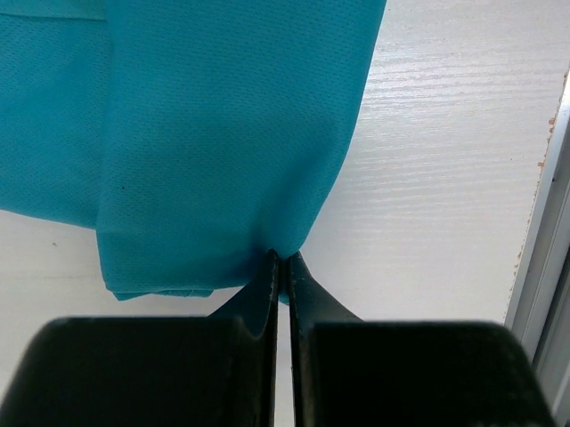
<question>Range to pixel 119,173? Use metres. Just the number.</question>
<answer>0.140</answer>
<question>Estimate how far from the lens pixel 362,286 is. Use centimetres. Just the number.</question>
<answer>18.1</answer>
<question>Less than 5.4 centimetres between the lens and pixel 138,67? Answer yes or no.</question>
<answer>No.</answer>
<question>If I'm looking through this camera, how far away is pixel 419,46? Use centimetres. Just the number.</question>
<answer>13.8</answer>
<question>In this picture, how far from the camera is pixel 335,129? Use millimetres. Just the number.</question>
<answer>130</answer>
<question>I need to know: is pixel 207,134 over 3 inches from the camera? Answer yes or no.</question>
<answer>Yes.</answer>
